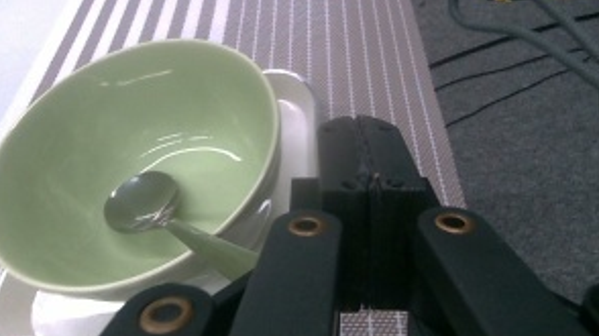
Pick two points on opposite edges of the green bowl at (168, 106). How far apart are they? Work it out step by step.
Actual size ≈ 11.9 cm
Opposite edges: (2, 265), (256, 68)
Apparent size = √((256 - 2)² + (265 - 68)²) = 321 px
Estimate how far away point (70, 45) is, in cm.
34.2
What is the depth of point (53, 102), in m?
0.20
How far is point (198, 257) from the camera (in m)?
0.14
